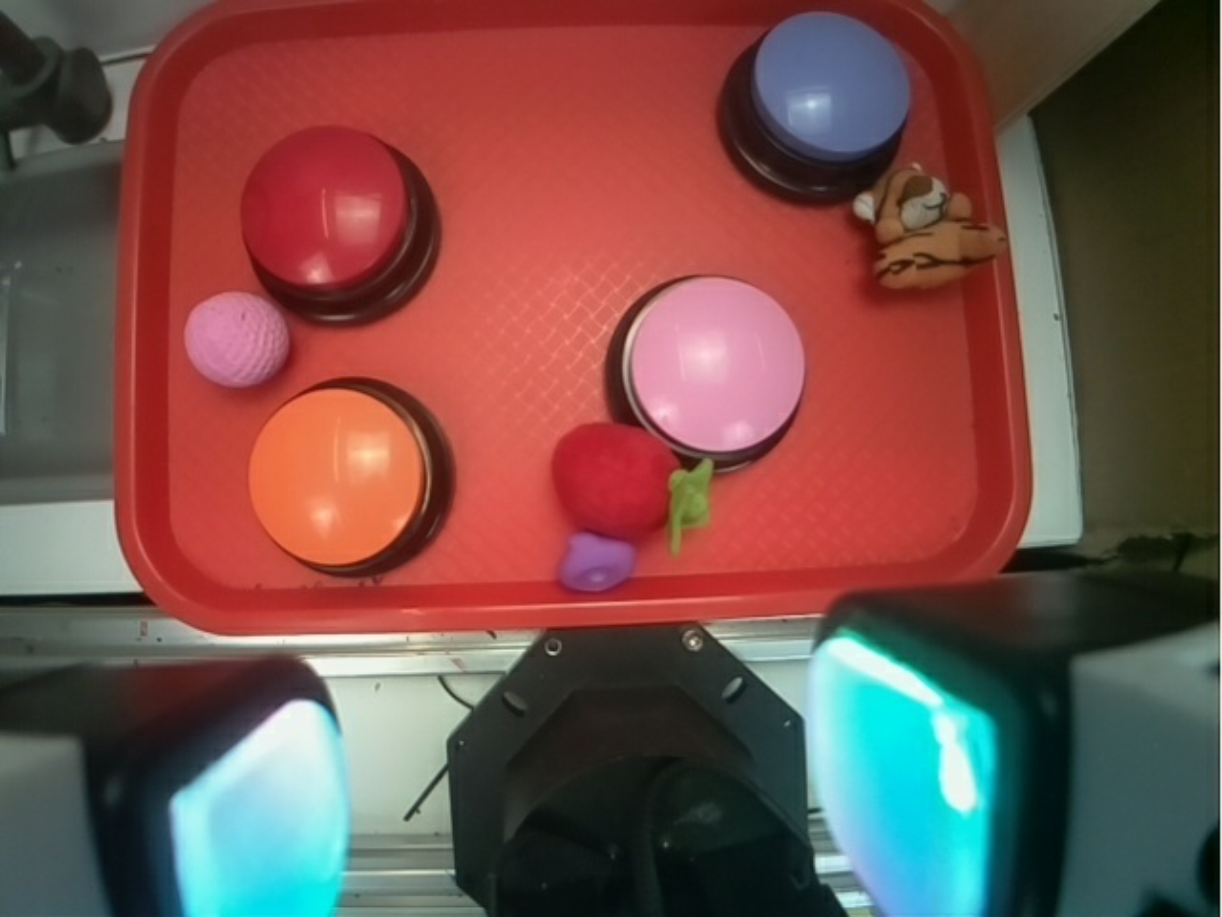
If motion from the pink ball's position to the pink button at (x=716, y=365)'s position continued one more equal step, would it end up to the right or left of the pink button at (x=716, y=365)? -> right
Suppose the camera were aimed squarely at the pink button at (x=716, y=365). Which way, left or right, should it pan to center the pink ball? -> left
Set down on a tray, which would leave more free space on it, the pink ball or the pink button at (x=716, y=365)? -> the pink ball
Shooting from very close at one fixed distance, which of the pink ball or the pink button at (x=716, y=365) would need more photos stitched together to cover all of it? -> the pink button
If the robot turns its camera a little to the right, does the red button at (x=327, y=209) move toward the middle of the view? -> no
